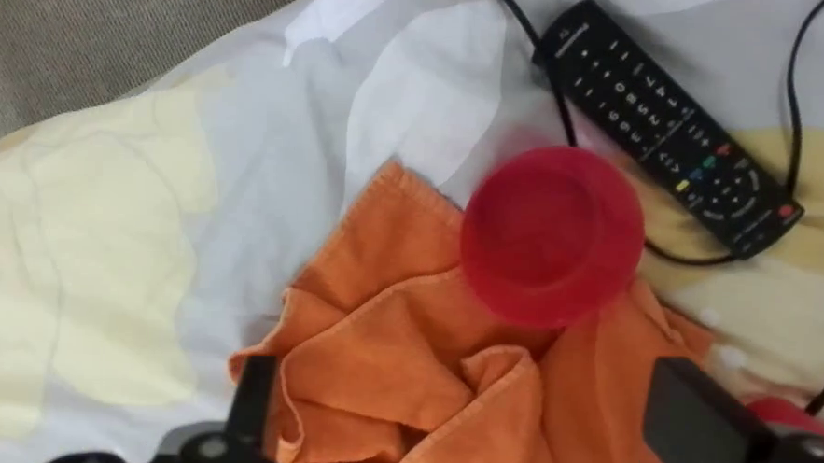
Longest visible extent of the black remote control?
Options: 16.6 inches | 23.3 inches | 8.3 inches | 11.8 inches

8.3 inches

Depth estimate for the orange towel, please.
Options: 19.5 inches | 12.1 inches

19.5 inches

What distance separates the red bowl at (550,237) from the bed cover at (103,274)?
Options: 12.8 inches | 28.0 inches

12.8 inches

